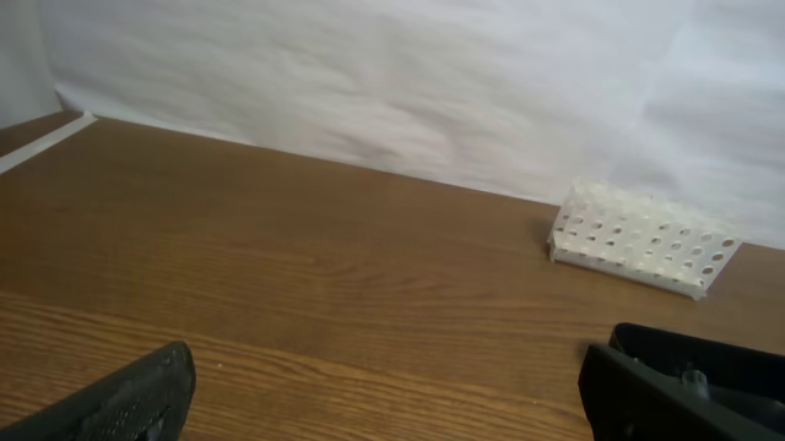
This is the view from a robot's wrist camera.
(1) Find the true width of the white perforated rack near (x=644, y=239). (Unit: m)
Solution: 0.095 m
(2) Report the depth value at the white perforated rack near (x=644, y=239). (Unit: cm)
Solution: 45.1 cm
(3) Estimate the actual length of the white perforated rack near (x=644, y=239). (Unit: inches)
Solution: 7.4 in
